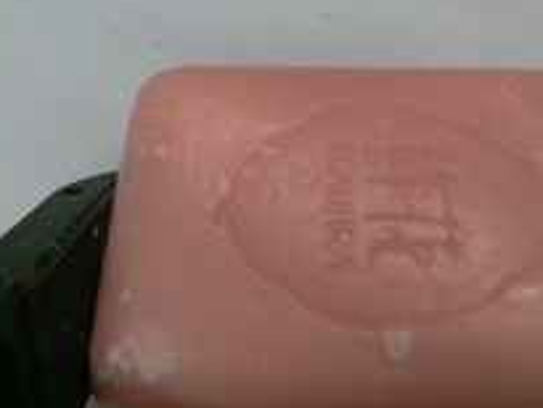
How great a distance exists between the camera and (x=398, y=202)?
7.3 cm

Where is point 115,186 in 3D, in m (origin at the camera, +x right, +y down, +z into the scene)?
(-0.023, -0.003, 0.086)

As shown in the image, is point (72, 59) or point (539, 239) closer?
point (539, 239)

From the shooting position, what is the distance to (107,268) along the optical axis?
0.077 m

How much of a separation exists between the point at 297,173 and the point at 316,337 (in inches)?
0.84

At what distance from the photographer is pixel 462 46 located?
12.0cm

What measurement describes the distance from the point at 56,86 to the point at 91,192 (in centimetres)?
4.9

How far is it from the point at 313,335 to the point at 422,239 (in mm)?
18

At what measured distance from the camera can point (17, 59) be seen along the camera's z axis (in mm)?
128

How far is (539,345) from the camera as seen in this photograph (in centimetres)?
6.6

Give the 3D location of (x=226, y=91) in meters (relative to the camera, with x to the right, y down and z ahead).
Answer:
(-0.006, -0.016, 0.083)

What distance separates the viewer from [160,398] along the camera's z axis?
0.069 meters

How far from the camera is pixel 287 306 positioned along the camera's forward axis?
7.0 cm

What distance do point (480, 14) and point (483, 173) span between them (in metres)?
0.065

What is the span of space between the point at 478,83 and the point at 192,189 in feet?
0.144

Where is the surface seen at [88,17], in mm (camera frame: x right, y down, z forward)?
(-41, -42, 132)

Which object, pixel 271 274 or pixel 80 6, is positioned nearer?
pixel 271 274

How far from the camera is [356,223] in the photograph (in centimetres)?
7.2

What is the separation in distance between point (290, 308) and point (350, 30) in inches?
3.01

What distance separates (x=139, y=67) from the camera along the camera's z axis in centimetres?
12.5

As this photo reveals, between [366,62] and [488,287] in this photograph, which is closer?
[488,287]
